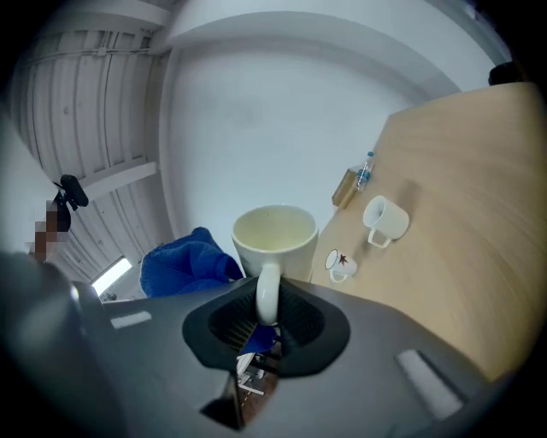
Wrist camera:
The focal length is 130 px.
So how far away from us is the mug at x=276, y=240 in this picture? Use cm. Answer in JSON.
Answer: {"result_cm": 13.5}
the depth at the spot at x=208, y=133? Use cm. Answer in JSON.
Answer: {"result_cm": 92.2}
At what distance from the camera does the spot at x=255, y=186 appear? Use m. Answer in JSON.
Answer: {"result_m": 1.021}
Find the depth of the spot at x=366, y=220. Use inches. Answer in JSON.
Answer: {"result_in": 12.1}
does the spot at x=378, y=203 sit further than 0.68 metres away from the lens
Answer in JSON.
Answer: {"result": false}
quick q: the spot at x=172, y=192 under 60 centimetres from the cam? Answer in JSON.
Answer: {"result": false}
